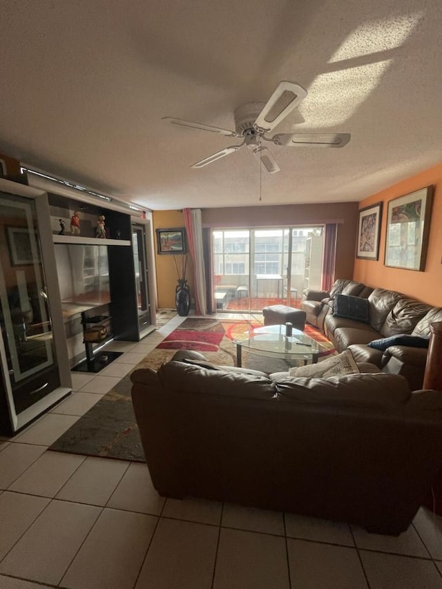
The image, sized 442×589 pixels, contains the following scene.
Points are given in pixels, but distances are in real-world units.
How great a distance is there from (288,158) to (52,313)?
273 centimetres

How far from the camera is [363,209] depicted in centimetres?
442

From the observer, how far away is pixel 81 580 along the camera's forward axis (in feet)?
3.51

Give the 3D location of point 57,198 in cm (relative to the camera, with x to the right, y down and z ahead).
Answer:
(-184, -108, 273)

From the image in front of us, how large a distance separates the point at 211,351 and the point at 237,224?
9.50 feet

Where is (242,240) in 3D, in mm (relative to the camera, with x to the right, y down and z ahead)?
(494, -1222, 5484)

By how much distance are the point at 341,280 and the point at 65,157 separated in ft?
14.8

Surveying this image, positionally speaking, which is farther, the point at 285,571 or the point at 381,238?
the point at 381,238

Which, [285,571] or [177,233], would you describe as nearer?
[285,571]

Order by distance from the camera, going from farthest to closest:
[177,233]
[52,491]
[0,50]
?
[177,233] → [52,491] → [0,50]

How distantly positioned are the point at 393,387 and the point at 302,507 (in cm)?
80

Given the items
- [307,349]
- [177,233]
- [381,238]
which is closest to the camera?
[307,349]

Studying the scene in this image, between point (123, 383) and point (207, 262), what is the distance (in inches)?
131

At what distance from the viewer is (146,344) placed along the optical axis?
3.77 metres

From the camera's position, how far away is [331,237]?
4922mm

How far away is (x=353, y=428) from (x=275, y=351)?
160 centimetres

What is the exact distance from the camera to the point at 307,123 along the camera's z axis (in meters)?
1.80

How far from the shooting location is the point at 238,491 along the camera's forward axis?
4.25ft

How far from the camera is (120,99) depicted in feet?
4.75

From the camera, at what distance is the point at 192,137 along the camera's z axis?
190 cm

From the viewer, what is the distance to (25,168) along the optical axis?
98.2 inches

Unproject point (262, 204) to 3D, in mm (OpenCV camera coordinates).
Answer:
(833, -1834, 4898)

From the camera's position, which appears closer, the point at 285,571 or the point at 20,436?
the point at 285,571
